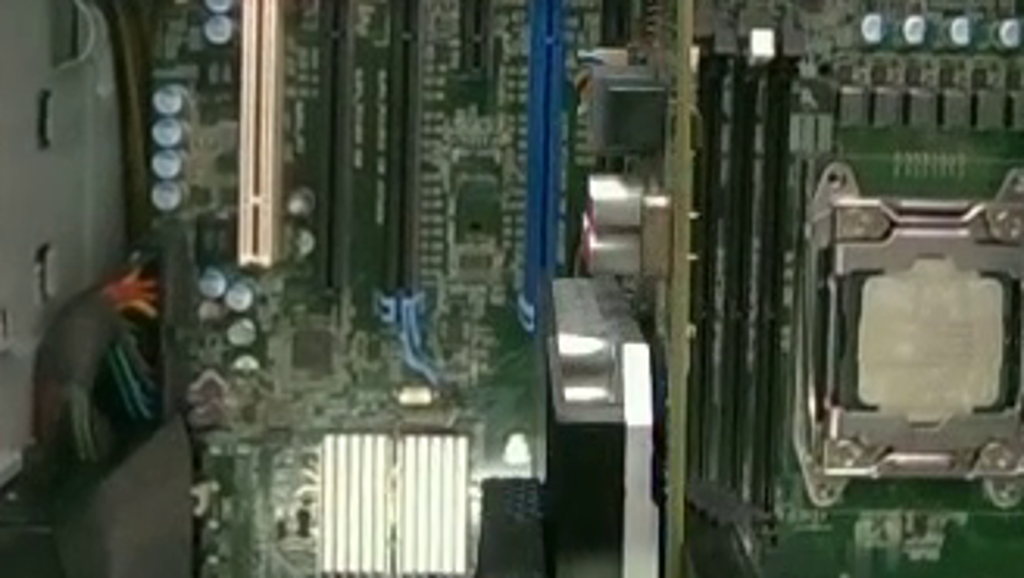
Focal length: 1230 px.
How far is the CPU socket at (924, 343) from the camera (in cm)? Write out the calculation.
True span ~ 8.2 cm
Edge pixels: (920, 476), (929, 201)
Span in pixels = sqrt((929 - 920)**2 + (476 - 201)**2) = 275 px
Distance from the camera = focal length * true span / span in pixels = 1230 * 8.2 / 275 = 36.7 cm
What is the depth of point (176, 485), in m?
0.329
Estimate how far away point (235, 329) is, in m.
0.359
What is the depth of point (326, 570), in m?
0.363
